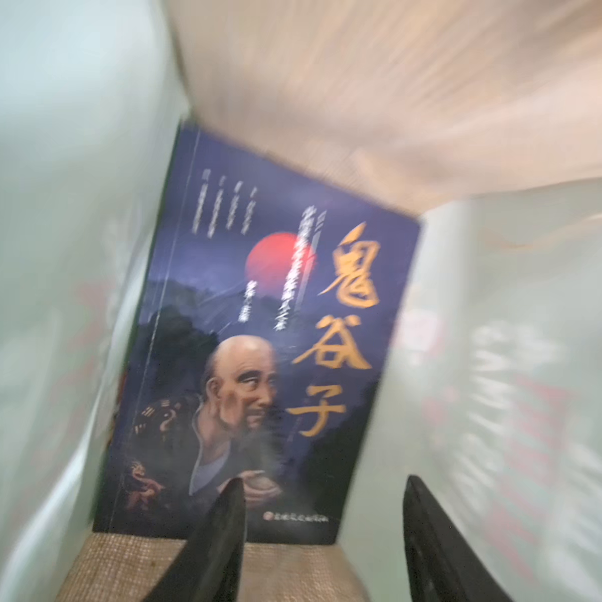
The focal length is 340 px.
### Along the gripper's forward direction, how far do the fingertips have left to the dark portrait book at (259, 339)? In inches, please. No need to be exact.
4 inches

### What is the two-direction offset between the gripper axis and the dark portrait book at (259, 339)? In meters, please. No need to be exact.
0.04 meters to the left; 0.02 meters down

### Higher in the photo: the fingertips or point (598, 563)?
the fingertips

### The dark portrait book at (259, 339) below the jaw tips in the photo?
no

